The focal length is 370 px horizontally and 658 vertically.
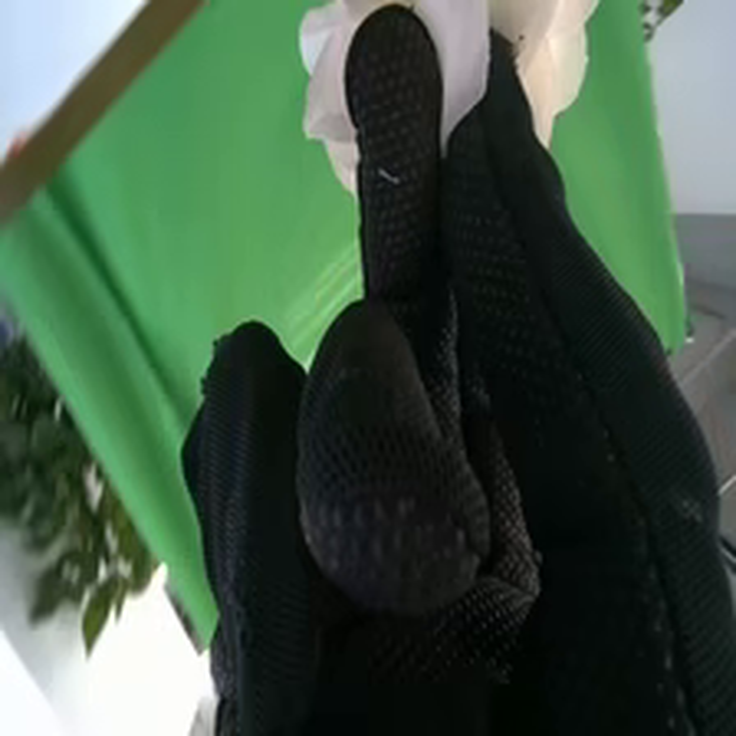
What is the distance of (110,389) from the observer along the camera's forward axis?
118.2 cm

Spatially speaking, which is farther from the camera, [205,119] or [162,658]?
[162,658]

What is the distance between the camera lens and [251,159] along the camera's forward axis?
1.135 metres

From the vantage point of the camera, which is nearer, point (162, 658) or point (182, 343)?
point (182, 343)

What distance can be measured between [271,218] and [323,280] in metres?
0.198

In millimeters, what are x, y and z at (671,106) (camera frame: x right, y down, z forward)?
(2117, -1025, 2591)

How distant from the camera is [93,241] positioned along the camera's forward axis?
1.145 m

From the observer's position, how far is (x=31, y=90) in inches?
9.66

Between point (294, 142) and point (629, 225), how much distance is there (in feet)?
3.625

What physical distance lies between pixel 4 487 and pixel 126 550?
679 millimetres

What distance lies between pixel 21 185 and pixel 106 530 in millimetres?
2741

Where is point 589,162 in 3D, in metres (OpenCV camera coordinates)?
(0.705, -0.368, 1.189)

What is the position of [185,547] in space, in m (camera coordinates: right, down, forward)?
(-0.652, 0.359, 1.294)

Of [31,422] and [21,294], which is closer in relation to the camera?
[21,294]

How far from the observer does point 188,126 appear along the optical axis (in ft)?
3.632

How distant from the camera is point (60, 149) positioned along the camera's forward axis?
12.18 inches

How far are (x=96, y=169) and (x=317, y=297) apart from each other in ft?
2.259

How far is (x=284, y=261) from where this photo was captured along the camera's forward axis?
120.0cm

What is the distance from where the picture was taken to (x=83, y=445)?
238.8 cm

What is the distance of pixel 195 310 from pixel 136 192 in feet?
0.847

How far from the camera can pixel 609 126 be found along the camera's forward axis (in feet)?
3.789
